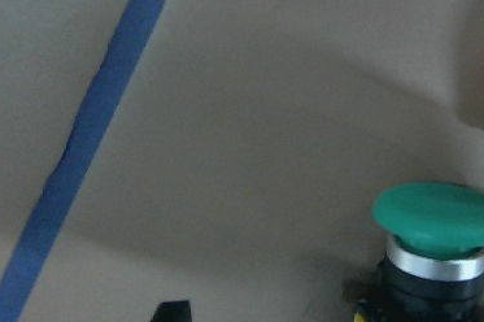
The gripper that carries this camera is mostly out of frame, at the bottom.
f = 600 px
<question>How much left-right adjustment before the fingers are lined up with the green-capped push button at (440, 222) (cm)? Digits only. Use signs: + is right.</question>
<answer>+2</answer>
